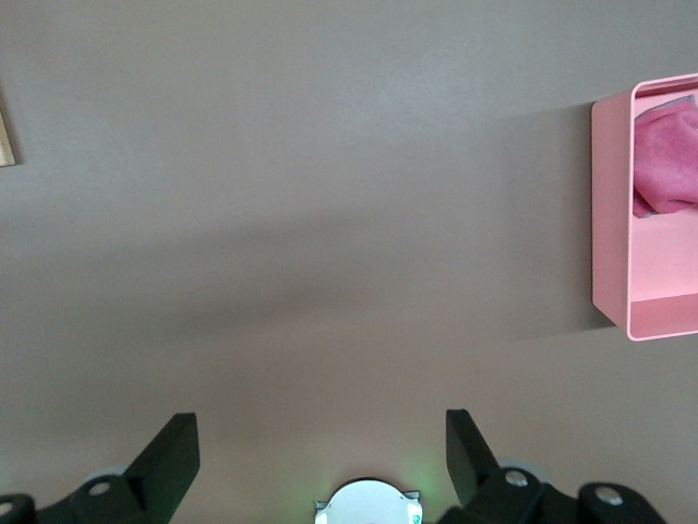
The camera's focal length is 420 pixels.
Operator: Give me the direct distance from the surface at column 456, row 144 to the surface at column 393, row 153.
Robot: 8.8cm
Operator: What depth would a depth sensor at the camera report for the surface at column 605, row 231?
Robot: 57.0cm
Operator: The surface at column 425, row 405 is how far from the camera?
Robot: 68.6cm
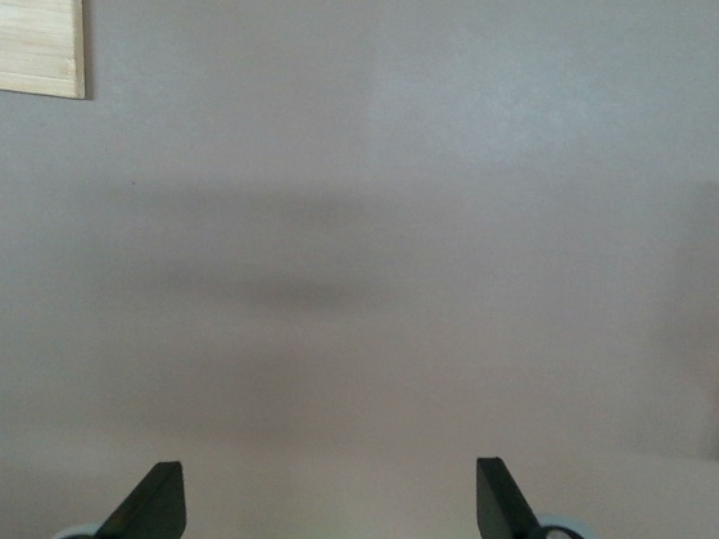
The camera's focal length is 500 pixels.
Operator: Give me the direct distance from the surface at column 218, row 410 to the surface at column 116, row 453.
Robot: 17.4cm
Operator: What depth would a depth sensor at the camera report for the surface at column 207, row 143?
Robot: 57.0cm
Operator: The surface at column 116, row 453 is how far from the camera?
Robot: 68.5cm
